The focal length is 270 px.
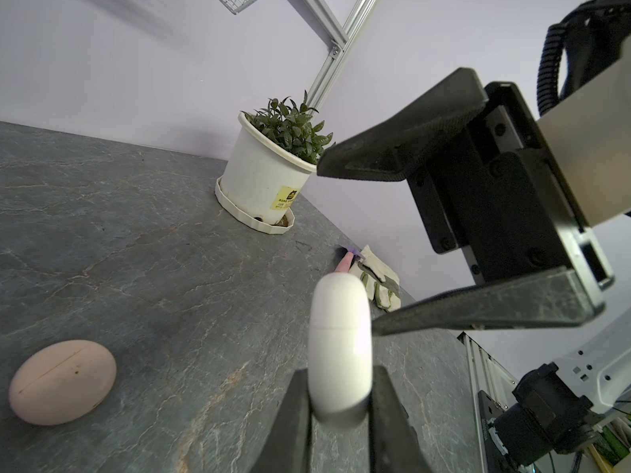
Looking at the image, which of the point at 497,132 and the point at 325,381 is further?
the point at 497,132

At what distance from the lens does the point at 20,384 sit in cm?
17.2

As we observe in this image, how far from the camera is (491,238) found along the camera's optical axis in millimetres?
112

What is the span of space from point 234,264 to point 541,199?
0.36 m

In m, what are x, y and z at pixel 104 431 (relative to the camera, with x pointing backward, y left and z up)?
(-0.188, 0.138, -0.120)

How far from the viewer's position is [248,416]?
9.57 inches

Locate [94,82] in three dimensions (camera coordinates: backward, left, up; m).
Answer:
(-0.422, 0.330, 0.217)

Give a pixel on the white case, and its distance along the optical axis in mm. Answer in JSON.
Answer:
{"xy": [340, 328], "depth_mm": 81}

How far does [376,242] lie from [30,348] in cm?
69.5

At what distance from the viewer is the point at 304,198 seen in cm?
78.7

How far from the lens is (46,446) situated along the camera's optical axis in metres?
0.17

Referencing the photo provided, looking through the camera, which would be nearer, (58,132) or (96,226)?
(96,226)

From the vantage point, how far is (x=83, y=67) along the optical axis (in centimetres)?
40.5

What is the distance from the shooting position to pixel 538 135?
4.13 inches

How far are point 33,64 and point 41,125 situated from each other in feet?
0.25

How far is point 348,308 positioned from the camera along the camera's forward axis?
0.277 ft

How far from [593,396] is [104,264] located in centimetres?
57.7

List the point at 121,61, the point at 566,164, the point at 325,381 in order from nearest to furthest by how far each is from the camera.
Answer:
the point at 325,381, the point at 566,164, the point at 121,61
